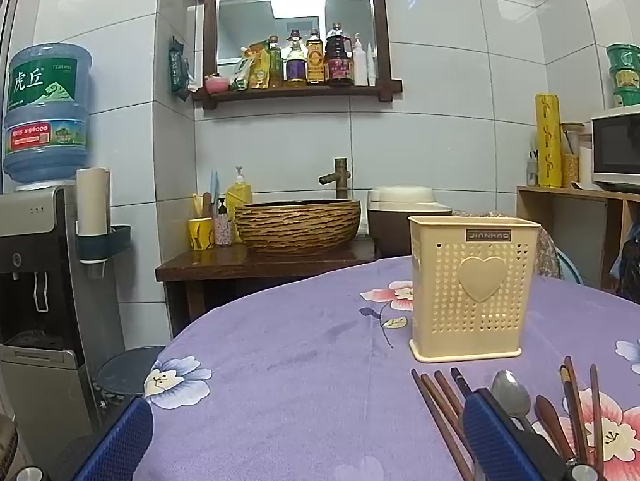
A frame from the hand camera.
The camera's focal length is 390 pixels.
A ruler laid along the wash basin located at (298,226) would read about 35.4 centimetres.
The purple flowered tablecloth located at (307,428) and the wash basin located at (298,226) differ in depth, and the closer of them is the purple flowered tablecloth.
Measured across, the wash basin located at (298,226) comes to 14.3 centimetres.
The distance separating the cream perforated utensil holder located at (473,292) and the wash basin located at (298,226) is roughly 68.2 centimetres.
